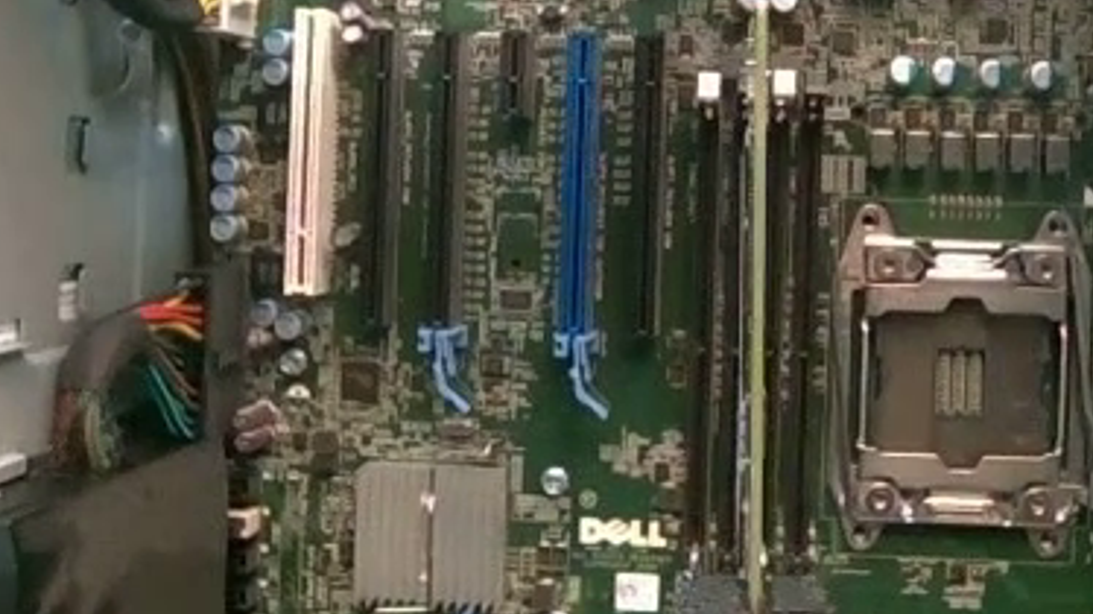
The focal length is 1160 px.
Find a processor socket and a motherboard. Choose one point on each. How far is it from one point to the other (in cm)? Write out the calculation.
Processor socket: at (957, 431), depth ≈ 34.4 cm
Motherboard: at (574, 168), depth ≈ 34.6 cm
Gap in the image plane ≈ 13.9 cm
Depth gap = 34.6 - 34.4 = 0.2 cm
Total distance = √(gap in the image plane² + depth gap²) = √(13.9² + 0.2²) = 13.9 cm
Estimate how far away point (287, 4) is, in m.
0.36
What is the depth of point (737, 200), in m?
0.35
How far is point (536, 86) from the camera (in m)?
0.35
